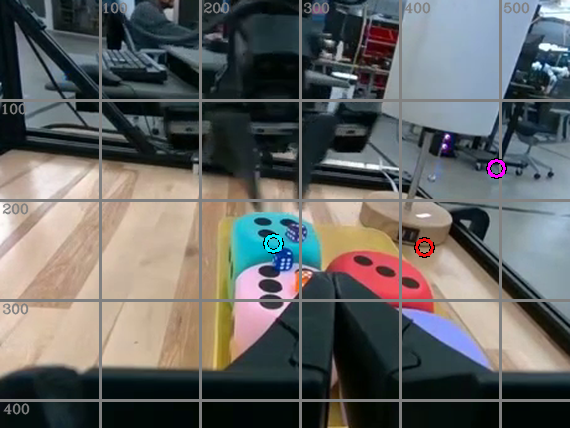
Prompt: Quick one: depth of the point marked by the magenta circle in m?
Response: around 4.53 metres

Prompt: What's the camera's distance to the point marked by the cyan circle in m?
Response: around 0.36 metres

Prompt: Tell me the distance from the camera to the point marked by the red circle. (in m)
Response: around 0.59 metres

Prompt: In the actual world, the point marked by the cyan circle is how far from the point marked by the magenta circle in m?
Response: around 4.86 metres

